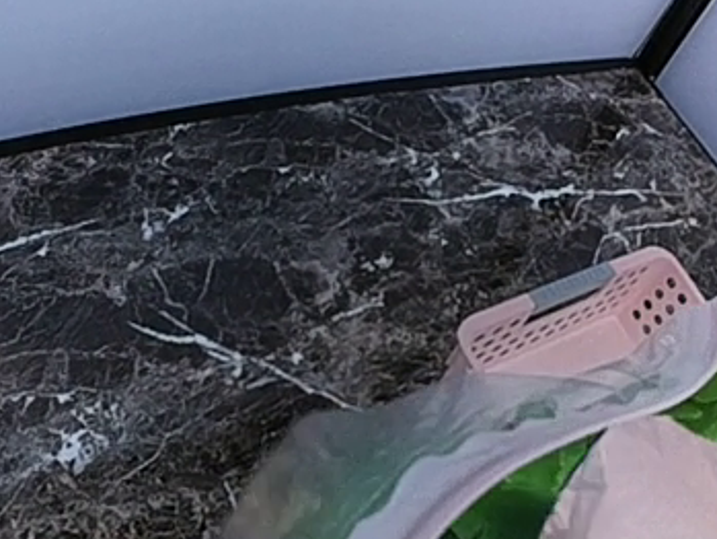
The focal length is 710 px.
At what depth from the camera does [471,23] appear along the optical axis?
660 mm

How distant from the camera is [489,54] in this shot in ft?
2.35

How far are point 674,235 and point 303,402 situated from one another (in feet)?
1.34

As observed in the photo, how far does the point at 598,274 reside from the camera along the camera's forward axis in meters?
0.47

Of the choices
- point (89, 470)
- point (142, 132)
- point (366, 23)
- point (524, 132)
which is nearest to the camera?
point (89, 470)

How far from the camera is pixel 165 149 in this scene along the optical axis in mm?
540

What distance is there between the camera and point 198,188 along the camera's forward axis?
527 mm

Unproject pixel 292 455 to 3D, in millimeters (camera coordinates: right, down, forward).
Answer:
(-40, 112, 414)

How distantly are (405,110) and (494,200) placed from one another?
12.0 cm

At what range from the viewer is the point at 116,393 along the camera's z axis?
0.42 meters

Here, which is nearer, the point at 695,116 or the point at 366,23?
the point at 366,23

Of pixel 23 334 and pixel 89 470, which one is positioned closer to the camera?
pixel 89 470

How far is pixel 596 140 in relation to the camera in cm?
69.1

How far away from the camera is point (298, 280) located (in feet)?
1.66

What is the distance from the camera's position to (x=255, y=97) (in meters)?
0.62

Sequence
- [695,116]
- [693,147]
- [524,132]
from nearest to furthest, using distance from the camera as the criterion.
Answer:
1. [524,132]
2. [693,147]
3. [695,116]

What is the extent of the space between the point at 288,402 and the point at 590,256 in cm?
30.2

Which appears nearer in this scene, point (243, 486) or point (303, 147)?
point (243, 486)

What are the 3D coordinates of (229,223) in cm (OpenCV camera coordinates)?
(-9.6, -3.4, 51.7)

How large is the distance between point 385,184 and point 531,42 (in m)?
0.29

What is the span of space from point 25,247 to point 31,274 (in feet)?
0.08

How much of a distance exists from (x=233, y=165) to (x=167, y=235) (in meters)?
0.09

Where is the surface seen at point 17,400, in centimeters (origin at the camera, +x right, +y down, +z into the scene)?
(-21.3, 8.3, 40.2)
